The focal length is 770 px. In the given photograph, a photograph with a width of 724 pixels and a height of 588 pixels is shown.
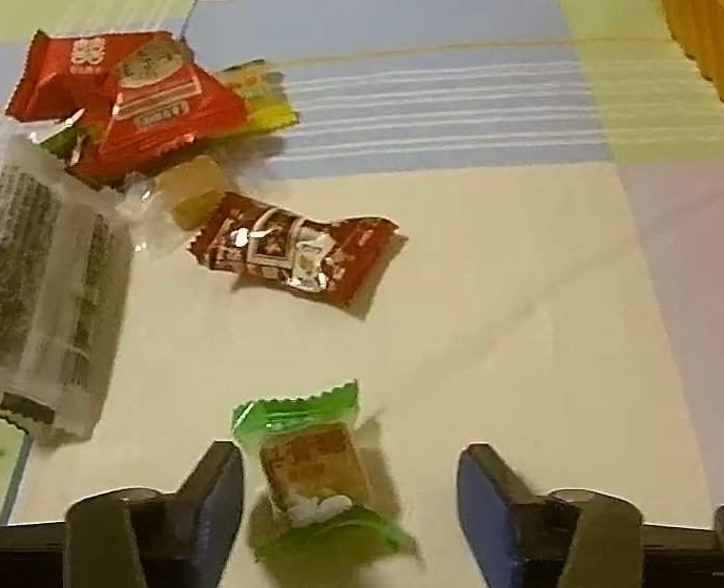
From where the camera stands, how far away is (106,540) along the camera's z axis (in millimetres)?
83

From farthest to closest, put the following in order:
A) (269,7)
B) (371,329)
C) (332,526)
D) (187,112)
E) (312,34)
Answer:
1. (269,7)
2. (312,34)
3. (187,112)
4. (371,329)
5. (332,526)

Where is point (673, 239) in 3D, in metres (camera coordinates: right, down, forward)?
(0.089, -0.015, 0.213)

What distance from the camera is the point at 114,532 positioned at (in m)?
0.085

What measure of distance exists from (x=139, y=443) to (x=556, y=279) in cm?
11.8

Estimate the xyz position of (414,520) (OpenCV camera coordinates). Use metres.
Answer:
(0.012, 0.050, 0.169)

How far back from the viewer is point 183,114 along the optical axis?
25.6 centimetres

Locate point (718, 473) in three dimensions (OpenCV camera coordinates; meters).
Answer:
(0.081, 0.041, 0.163)

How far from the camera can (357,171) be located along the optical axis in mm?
255

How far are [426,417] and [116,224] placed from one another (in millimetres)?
123

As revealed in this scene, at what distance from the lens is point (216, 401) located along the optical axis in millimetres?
200

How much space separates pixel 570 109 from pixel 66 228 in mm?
170

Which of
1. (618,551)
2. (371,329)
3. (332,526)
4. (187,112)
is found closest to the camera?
(618,551)

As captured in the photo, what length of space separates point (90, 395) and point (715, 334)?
166 mm

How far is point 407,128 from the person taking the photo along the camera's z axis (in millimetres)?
267

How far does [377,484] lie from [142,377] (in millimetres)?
74

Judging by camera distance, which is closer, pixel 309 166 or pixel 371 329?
pixel 371 329

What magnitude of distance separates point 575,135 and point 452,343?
0.312ft

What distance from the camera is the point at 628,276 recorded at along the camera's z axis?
0.207m

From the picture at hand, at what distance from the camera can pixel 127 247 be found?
24.5 cm

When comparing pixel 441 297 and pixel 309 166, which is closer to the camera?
pixel 441 297

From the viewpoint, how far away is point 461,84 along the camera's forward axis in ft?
0.922
